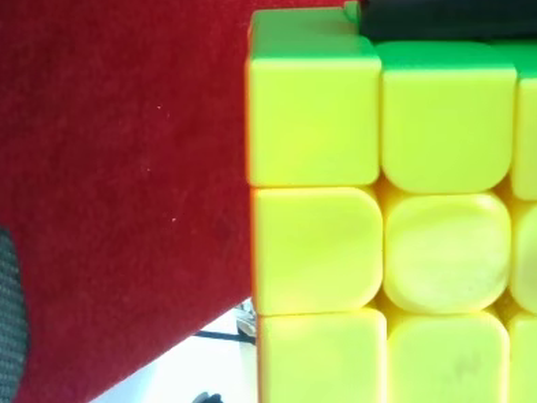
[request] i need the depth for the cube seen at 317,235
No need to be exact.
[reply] 12 centimeters
